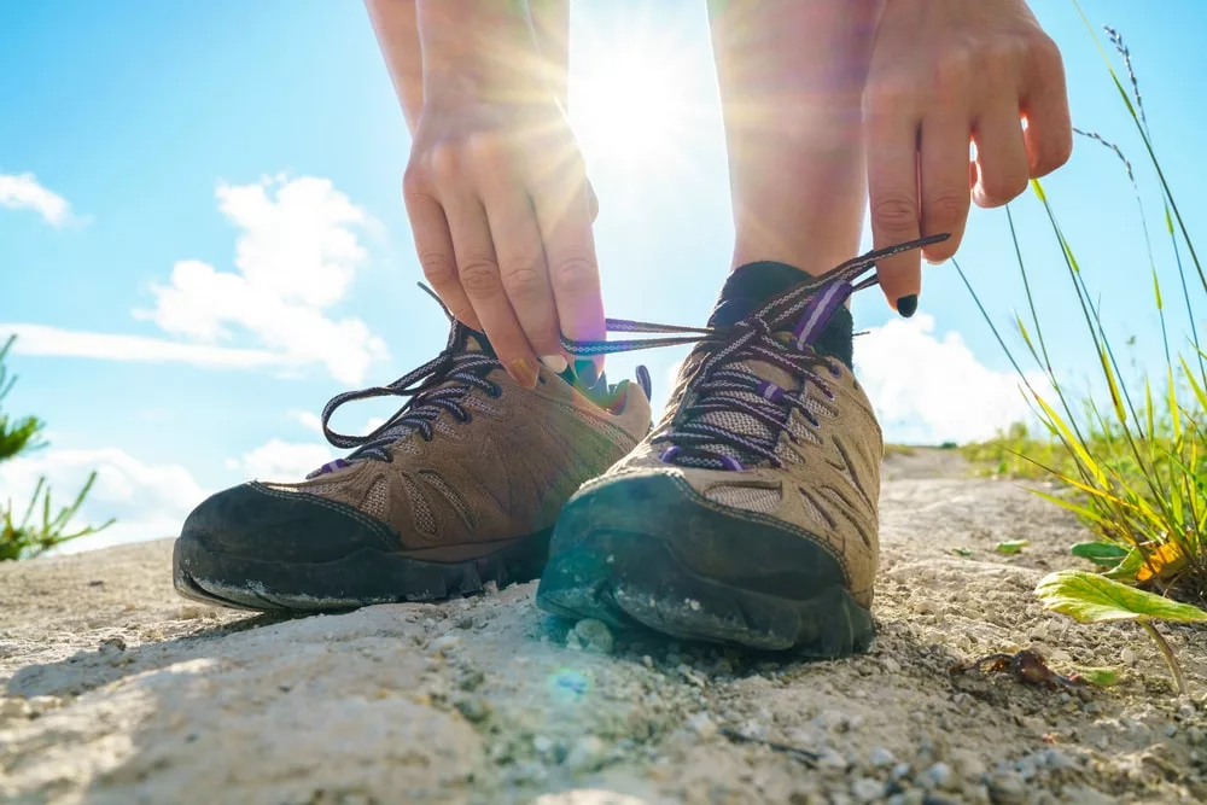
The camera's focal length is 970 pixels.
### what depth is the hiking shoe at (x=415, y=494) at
45 cm

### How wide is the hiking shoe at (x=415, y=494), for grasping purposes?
10 cm

